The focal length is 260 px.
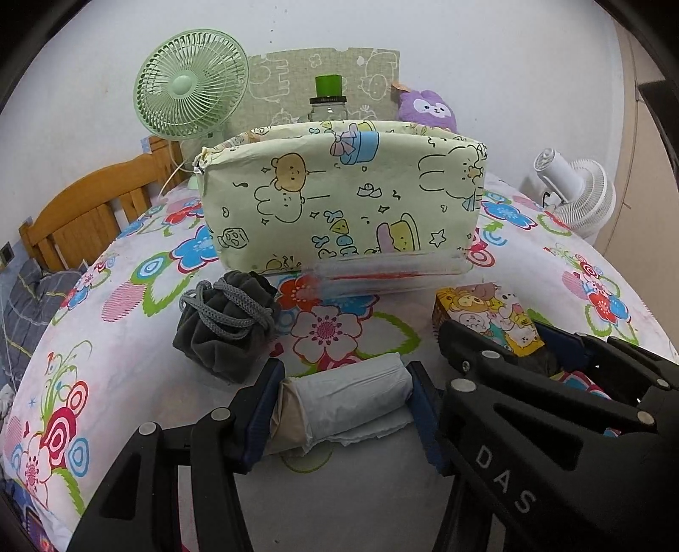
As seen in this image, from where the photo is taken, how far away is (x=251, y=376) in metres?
0.13

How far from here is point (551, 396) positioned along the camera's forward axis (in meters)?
0.05

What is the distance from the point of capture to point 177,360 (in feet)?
0.45

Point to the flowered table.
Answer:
[106, 364]

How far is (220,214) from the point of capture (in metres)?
0.15

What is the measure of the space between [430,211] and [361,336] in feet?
0.32

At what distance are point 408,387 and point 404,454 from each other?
0.102ft

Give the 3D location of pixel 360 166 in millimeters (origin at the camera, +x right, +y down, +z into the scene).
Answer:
(11, -78, 143)

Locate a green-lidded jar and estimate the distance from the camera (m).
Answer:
(329,102), 0.389 m

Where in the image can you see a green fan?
(192, 85)

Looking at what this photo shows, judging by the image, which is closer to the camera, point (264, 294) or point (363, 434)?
point (363, 434)

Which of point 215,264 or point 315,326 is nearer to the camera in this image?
point 315,326

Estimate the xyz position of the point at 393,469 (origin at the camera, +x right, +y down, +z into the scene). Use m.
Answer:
(0.022, 0.073, 0.091)

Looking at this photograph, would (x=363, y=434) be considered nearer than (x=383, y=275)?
Yes

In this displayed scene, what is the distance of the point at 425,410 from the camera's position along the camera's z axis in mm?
85

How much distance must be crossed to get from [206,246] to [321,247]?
14.0 cm

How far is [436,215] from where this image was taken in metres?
0.17

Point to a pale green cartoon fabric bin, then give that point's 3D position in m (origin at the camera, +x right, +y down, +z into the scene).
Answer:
(344, 199), at (0.001, -0.061, 0.157)

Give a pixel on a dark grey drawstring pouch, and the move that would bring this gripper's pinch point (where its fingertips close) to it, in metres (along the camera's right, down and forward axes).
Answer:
[225, 327], offset (-0.056, -0.020, -0.014)

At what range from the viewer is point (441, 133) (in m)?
0.19

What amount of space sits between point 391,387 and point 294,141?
0.14 m

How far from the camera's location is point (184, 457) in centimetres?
6.0
